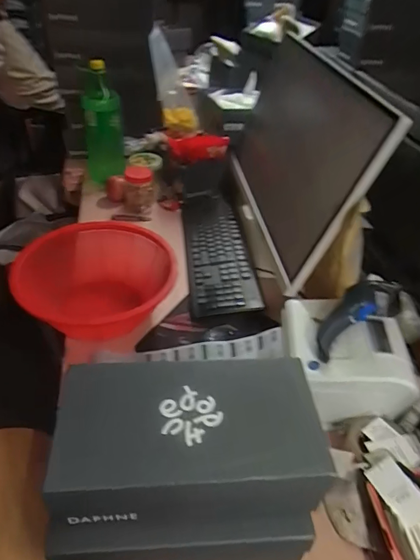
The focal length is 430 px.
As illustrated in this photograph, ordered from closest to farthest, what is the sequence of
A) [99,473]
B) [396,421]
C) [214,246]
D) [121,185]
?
1. [99,473]
2. [396,421]
3. [214,246]
4. [121,185]

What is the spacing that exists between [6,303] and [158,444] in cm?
149.8

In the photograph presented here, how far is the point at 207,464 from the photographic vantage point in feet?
1.477

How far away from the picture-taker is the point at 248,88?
4.503ft

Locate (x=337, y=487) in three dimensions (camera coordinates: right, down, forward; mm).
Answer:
(177, 288, 598)

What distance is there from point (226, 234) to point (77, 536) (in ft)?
2.383

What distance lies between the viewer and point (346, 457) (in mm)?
617

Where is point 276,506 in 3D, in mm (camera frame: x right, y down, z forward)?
(75, 253, 481)

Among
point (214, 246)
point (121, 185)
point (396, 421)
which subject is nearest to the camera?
point (396, 421)

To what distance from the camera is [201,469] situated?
0.445 m

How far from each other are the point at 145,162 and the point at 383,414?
84.1cm

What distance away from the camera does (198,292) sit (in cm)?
90.6

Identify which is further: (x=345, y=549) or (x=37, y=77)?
(x=37, y=77)

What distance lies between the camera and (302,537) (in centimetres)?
48.5

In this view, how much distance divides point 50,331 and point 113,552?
1.475 meters

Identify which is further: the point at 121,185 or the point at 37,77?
the point at 37,77

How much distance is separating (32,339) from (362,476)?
64.74 inches

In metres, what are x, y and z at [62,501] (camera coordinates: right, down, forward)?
(-0.151, 0.228, 0.442)

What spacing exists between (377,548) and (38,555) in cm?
47.7

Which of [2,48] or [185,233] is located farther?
[2,48]

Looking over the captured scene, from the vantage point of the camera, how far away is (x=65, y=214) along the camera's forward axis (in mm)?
1427

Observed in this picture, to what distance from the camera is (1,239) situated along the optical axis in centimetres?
158.2

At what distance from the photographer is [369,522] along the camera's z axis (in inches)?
22.12
